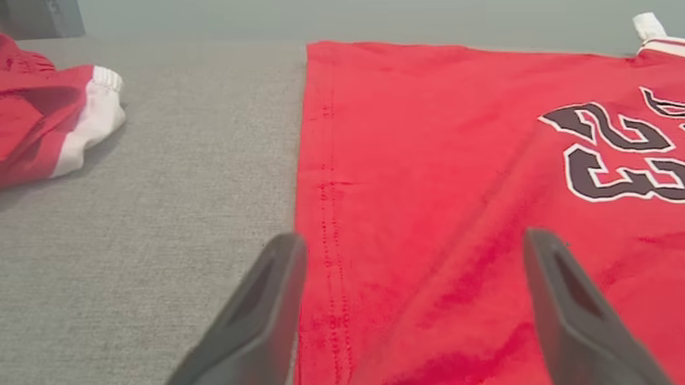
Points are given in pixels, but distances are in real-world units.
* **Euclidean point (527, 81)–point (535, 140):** 9 centimeters.
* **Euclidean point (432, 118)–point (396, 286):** 13 centimeters.
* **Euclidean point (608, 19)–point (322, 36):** 40 centimeters.
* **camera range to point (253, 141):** 31 centimeters.
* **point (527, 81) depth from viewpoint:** 36 centimeters.
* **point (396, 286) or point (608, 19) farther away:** Point (608, 19).
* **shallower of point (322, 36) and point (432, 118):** Point (432, 118).
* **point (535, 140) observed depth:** 29 centimeters.
